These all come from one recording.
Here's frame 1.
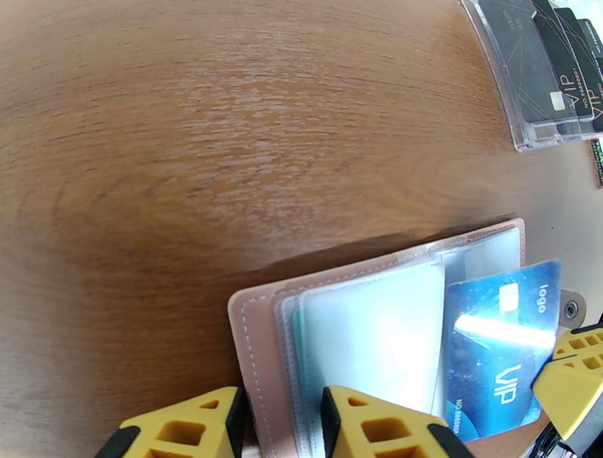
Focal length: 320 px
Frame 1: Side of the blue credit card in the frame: right.
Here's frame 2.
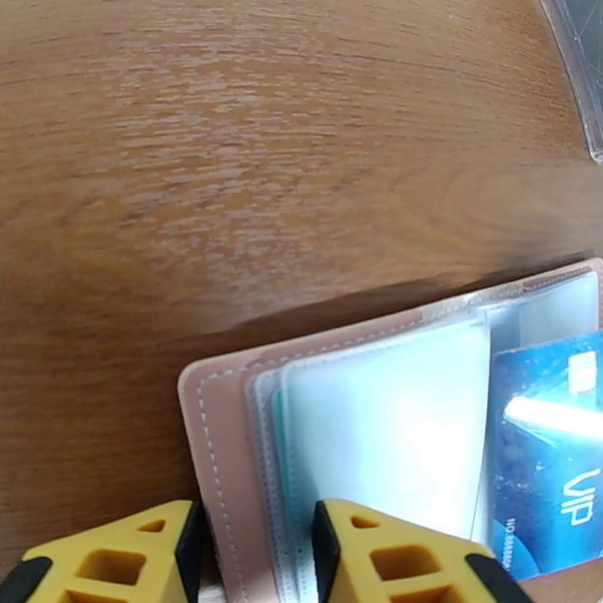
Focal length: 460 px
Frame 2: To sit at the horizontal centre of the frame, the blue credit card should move left.
